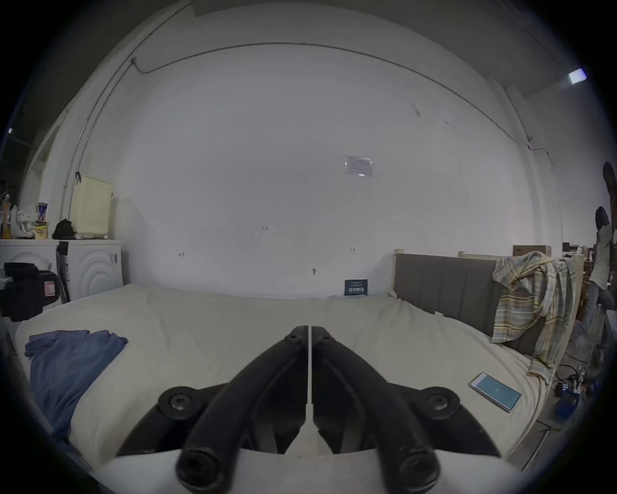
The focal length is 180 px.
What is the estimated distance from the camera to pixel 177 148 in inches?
44.78

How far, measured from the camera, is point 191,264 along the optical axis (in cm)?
116.1

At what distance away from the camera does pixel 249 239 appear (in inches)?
47.52

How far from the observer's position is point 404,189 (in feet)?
4.331

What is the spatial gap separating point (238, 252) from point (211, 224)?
0.290 m

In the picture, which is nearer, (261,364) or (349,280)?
(261,364)

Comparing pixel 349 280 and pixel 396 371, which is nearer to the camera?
pixel 396 371

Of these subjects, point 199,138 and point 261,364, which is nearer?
point 261,364

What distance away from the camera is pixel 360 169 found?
1284 mm

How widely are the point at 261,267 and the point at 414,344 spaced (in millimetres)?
1005

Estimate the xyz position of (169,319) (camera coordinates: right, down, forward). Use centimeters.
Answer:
(-60.1, 31.4, 60.4)

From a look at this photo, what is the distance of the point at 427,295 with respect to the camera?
0.821m

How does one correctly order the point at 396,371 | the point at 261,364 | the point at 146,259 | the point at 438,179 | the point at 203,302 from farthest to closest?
the point at 438,179 > the point at 146,259 > the point at 203,302 > the point at 396,371 > the point at 261,364

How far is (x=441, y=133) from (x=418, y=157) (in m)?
0.594

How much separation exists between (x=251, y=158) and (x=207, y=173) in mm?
362

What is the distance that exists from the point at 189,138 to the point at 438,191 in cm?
224.9

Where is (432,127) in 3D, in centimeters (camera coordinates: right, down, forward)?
(130.0, -125.7, 135.9)

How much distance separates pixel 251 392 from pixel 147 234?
5.553ft

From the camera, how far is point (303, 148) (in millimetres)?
1241

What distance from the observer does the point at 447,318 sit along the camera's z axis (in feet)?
2.049

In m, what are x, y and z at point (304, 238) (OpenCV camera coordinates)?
(-0.027, -0.062, 1.244)

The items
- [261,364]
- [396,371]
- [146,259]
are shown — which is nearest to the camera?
[261,364]
